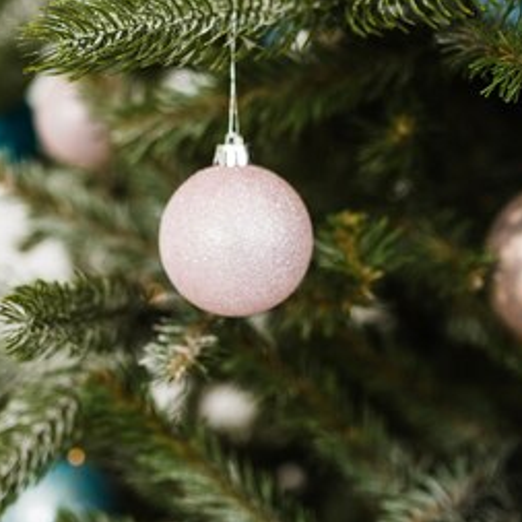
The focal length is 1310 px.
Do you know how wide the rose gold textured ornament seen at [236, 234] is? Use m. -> I'd say 0.058 metres.
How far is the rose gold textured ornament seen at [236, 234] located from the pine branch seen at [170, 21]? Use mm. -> Just about 83 millimetres.
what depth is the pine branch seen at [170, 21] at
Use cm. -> The camera is 48.7 centimetres from the pine branch seen at [170, 21].
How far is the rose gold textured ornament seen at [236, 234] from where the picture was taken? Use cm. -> Looks like 49.5 centimetres.
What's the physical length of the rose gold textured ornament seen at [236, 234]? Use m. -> It measures roughly 0.098 metres.
